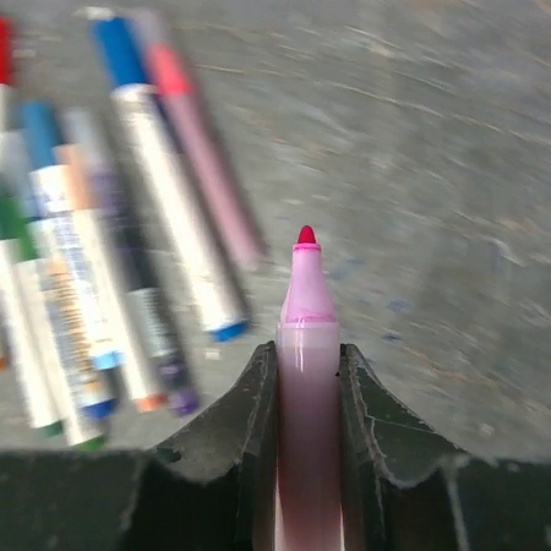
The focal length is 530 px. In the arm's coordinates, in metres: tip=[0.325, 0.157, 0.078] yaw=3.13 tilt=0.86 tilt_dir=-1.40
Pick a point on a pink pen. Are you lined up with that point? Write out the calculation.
Pink pen: pixel (306, 300)
Where the gripper would land if lowered straight down: (347, 329)
Error right in the image ≈ 0.004 m
Error up in the image ≈ 0.016 m
Image right, in the arm's axes = (cos(yaw), sin(yaw)) = (cos(3.13), sin(3.13)) = (-1.000, 0.012)
Image up, in the arm's axes = (-sin(yaw), cos(yaw)) = (-0.012, -1.000)
Move = error right × image right + error up × image up = 0.004 × (-1.000, 0.012) + 0.016 × (-0.012, -1.000) = (-0.004, -0.016) m
Goal = tip + move = (0.325, 0.157) + (-0.004, -0.016) = (0.321, 0.141) m
Length of the move = √((-0.004)² + (-0.016)²) = 0.016 m
Lined up (within 0.02 m)? 0.016 < 0.02, so yes
